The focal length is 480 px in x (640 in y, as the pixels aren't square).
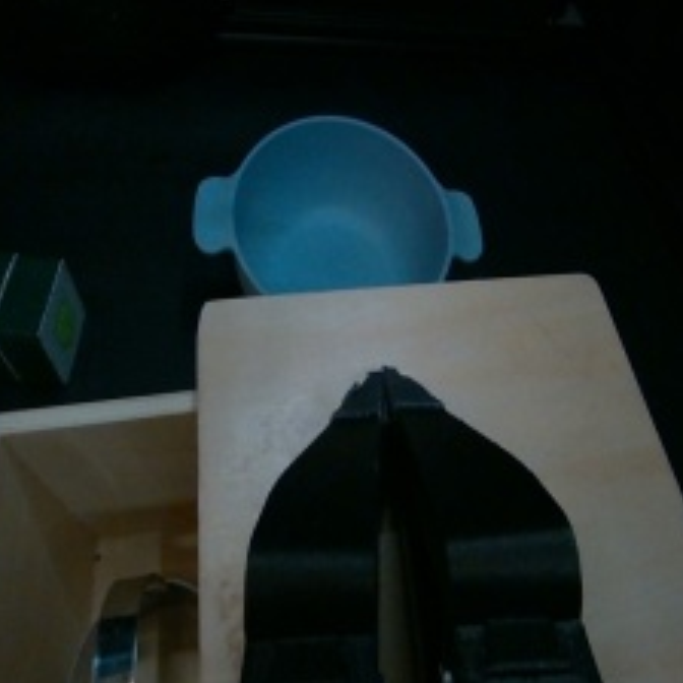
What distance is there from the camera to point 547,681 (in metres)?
0.064

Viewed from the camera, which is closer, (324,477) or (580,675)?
(580,675)

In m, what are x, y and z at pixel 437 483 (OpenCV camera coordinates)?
(0.017, 0.019, 0.085)

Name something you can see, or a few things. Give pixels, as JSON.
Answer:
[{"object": "wooden box", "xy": [455, 361]}, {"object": "blue-grey bowl", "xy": [330, 214]}]

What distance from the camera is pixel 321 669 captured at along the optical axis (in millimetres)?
67

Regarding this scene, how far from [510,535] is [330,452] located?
0.038m

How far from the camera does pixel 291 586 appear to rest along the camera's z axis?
70 millimetres

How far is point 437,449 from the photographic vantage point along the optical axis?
3.77 inches

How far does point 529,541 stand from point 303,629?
3.5 centimetres

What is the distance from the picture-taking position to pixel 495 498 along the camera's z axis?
79mm

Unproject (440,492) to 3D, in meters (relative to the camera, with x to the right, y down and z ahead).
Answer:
(0.017, 0.020, 0.083)

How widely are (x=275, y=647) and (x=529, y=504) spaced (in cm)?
4.3

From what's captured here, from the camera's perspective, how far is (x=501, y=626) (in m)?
0.069

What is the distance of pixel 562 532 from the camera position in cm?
7.2

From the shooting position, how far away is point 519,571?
7.0cm
